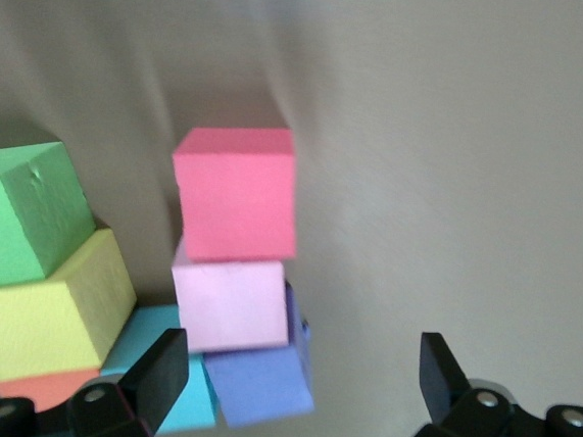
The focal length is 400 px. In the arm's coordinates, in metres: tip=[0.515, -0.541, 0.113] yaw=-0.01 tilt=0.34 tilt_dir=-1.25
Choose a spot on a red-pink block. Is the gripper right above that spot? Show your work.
Red-pink block: pixel (235, 173)
Where the gripper would land: (294, 223)
Gap right in the picture ≈ -0.028 m
Gap up in the picture ≈ 0.060 m
Picture right, in the arm's axes = (cos(yaw), sin(yaw)) = (cos(-0.01), sin(-0.01)) = (1.000, -0.010)
Picture up, in the arm's axes = (-sin(yaw), cos(yaw)) = (0.010, 1.000)
Move = gap right * picture right + gap up * picture up = -0.028 * (1.000, -0.010) + 0.060 * (0.010, 1.000) = (-0.027, 0.060) m
Target = tip + move = (0.515, -0.541) + (-0.027, 0.060) = (0.488, -0.481) m
Length of the move = sqrt((-0.027)^2 + 0.060^2) = 0.066 m
Lined up (within 0.02 m)? 0.066 >= 0.02, so no
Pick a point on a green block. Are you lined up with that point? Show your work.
Green block: pixel (46, 217)
Where the gripper would land: (294, 223)
Gap right in the picture ≈ -0.134 m
Gap up in the picture ≈ 0.033 m
Picture right, in the arm's axes = (cos(yaw), sin(yaw)) = (cos(-0.01), sin(-0.01)) = (1.000, -0.010)
Picture up, in the arm's axes = (-sin(yaw), cos(yaw)) = (0.010, 1.000)
Move = gap right * picture right + gap up * picture up = -0.134 * (1.000, -0.010) + 0.033 * (0.010, 1.000) = (-0.134, 0.034) m
Target = tip + move = (0.515, -0.541) + (-0.134, 0.034) = (0.381, -0.507) m
Length of the move = sqrt((-0.134)^2 + 0.034^2) = 0.138 m
Lined up (within 0.02 m)? 0.138 >= 0.02, so no
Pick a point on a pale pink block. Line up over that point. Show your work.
Pale pink block: pixel (232, 302)
Where the gripper would land: (294, 223)
Gap right in the picture ≈ -0.038 m
Gap up in the picture ≈ -0.015 m
Picture right, in the arm's axes = (cos(yaw), sin(yaw)) = (cos(-0.01), sin(-0.01)) = (1.000, -0.010)
Picture up, in the arm's axes = (-sin(yaw), cos(yaw)) = (0.010, 1.000)
Move = gap right * picture right + gap up * picture up = -0.038 * (1.000, -0.010) + (-0.015) * (0.010, 1.000) = (-0.038, -0.015) m
Target = tip + move = (0.515, -0.541) + (-0.038, -0.015) = (0.477, -0.556) m
Length of the move = sqrt((-0.038)^2 + (-0.015)^2) = 0.041 m
Already lined up (within 0.02 m)? 0.041 >= 0.02, so no
